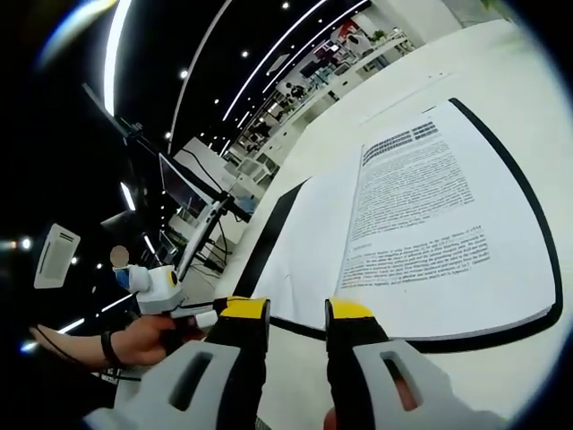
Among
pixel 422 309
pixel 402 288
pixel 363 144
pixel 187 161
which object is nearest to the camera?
pixel 422 309

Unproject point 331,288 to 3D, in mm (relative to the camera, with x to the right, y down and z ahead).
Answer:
(37, 67, 174)

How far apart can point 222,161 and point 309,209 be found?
15.329ft

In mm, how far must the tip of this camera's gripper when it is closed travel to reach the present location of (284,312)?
96

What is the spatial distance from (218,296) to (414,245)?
1.542ft

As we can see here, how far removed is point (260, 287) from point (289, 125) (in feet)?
8.73

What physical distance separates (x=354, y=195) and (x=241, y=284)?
0.29 metres

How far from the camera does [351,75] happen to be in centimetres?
163.2

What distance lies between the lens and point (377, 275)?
14.2 cm

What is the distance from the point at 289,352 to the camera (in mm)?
167

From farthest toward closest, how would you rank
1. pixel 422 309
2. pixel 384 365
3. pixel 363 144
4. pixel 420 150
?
pixel 363 144
pixel 420 150
pixel 422 309
pixel 384 365

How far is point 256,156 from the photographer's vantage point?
323.0cm

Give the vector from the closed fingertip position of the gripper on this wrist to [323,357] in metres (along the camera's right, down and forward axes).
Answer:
(0.023, 0.062, 0.010)

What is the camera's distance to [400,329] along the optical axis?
9.6 centimetres

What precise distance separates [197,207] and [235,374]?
662 millimetres

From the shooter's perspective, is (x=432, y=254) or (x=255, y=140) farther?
(x=255, y=140)

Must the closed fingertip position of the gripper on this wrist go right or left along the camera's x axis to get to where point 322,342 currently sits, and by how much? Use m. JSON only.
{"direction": "right", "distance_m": 0.023}

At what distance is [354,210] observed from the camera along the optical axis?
0.22m

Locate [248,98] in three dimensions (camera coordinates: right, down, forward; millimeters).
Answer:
(-1387, -3724, 4830)

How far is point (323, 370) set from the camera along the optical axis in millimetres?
126

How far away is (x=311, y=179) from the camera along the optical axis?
42.5cm

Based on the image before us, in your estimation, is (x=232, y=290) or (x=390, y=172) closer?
(x=390, y=172)

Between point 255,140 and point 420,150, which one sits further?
point 255,140

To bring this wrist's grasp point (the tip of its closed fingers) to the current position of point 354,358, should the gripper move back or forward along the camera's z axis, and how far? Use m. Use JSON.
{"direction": "back", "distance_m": 0.071}

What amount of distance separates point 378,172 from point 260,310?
8.52 inches

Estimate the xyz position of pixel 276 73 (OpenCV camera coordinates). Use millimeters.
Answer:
(-564, -4723, 4750)

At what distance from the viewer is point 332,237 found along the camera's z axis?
0.23 m
